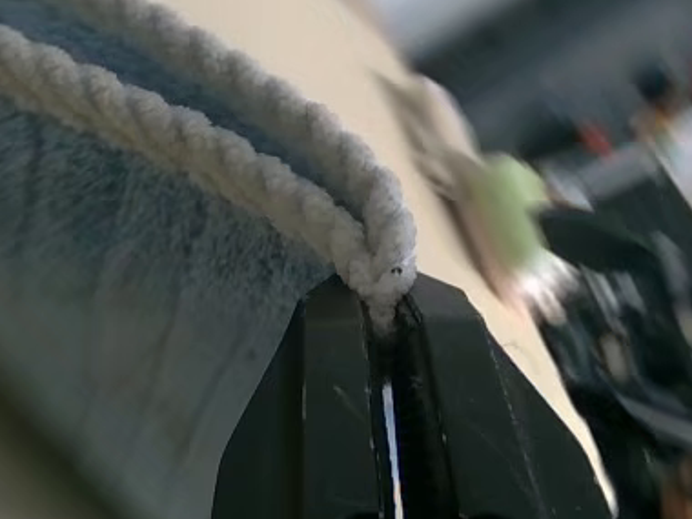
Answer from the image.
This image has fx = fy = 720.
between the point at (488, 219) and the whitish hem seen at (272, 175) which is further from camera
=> the point at (488, 219)
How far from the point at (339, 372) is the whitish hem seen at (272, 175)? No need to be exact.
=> 0.03 metres
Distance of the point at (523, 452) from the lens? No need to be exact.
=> 0.06 metres
